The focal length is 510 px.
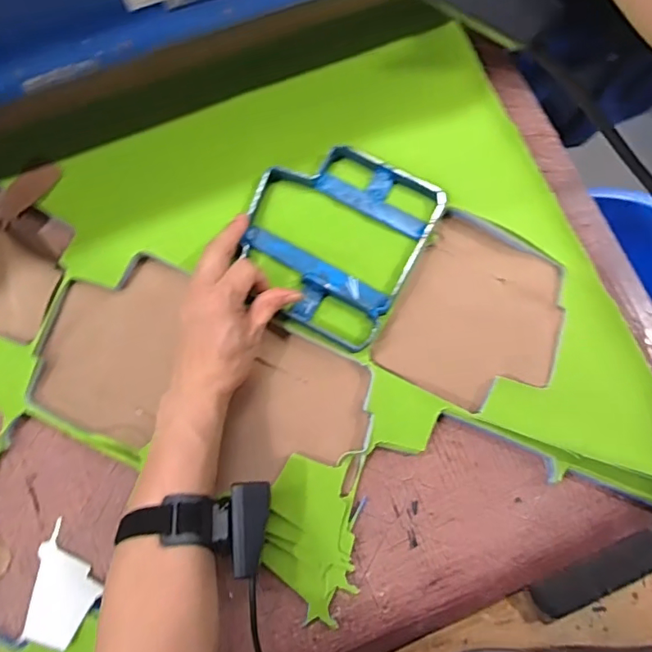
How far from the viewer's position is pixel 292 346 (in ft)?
1.60

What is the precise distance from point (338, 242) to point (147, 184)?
0.22 m

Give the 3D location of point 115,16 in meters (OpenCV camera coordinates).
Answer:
(-0.165, -0.243, 0.397)

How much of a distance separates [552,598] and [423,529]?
0.13 meters

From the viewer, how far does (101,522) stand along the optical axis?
1.493ft

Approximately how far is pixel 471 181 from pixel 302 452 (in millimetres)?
310

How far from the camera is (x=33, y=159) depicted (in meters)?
0.51

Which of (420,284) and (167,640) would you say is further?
(420,284)

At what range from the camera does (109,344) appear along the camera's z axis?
487mm

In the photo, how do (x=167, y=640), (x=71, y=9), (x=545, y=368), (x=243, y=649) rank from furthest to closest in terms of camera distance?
(x=545, y=368) → (x=243, y=649) → (x=71, y=9) → (x=167, y=640)

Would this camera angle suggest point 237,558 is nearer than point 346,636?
Yes

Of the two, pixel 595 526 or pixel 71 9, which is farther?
pixel 595 526

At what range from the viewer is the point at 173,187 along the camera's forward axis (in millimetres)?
543

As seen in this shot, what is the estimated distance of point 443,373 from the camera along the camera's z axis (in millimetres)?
497

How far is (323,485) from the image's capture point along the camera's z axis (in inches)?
17.57

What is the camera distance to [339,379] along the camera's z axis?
18.90 inches

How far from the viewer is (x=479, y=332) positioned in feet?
1.64

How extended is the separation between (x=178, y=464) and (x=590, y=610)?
40.3cm

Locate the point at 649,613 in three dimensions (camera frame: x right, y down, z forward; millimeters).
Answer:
(300, 268, 470)

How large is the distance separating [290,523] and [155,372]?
7.46 inches

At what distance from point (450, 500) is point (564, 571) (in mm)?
117

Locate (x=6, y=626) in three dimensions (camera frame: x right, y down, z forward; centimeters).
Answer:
(-27.5, 25.9, 43.5)

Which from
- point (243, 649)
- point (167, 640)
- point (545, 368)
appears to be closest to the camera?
point (167, 640)
